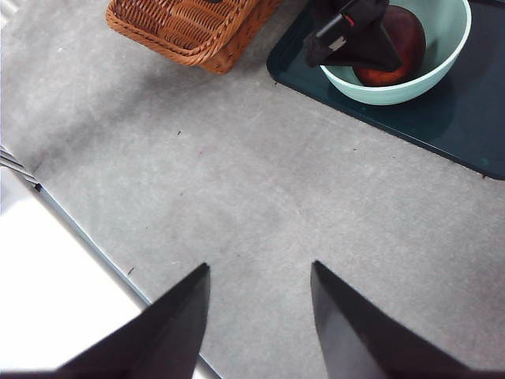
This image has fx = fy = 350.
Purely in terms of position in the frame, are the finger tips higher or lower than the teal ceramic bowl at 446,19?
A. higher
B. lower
B
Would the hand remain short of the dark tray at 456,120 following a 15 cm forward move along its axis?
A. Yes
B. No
A
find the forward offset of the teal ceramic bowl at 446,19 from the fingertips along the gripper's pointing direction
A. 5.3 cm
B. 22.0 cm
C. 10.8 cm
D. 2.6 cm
B
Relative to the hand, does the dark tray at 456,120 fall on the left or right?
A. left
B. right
B
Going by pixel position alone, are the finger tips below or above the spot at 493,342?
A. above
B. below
A
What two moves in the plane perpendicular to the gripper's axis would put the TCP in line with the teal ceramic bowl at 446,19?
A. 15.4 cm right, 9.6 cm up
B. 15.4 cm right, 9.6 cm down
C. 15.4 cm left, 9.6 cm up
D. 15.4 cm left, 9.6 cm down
A
